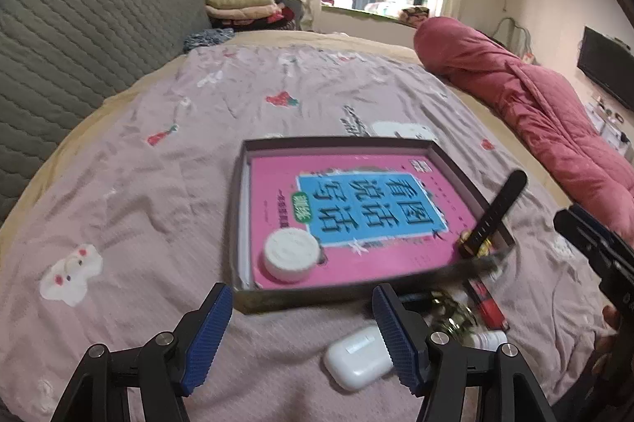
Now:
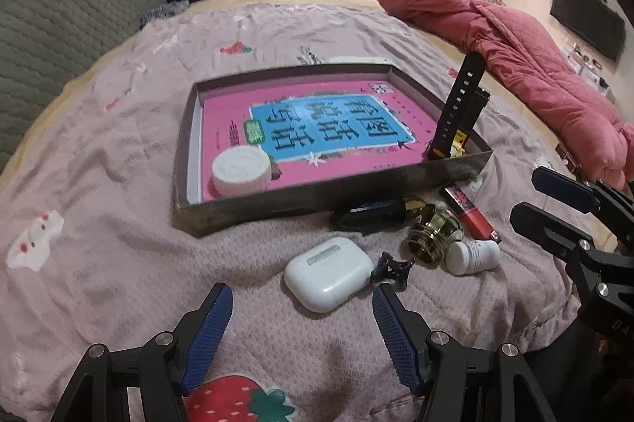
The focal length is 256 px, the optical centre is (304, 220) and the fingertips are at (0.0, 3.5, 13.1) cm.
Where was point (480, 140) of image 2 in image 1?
[506, 233]
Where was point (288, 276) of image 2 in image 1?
[327, 359]
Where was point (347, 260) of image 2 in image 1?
[378, 349]
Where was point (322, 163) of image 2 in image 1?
[365, 252]
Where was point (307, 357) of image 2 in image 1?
out of view
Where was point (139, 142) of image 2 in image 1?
[184, 194]
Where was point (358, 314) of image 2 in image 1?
[381, 393]
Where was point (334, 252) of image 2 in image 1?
[368, 341]
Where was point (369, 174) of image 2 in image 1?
[406, 276]
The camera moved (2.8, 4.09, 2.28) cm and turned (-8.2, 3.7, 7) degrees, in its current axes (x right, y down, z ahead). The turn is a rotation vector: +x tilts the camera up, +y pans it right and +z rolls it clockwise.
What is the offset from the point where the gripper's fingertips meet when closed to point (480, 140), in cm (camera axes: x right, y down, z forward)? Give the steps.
In image 1: (506, 233)
Lens distortion: too large to triangulate
Depth by eye ≈ 22.4 cm
Right of the camera ≈ 19.5 cm
Down from the camera ≈ -8.9 cm
From the fingertips = (right, down, depth) - fingertips = (19.5, -8.9, 22.4) - (0.0, 3.5, 13.1) = (19.5, -12.4, 9.3) cm
Between the fingers? no
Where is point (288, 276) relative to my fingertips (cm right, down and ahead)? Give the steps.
In image 1: (327, 359)
Lens distortion: too large to triangulate
Depth by eye ≈ 16.2 cm
Right of the camera = (x - centre x) * depth / focal length = (288 - 304) * 16.2 / 256 = -1.0 cm
Down from the camera = (y - centre y) * depth / focal length = (276 - 220) * 16.2 / 256 = 3.5 cm
From the fingertips = (right, down, depth) - fingertips = (-1.0, 3.5, 16.2) - (0.0, 3.5, 13.1) = (-1.0, 0.0, 3.1) cm
Between the fingers? no
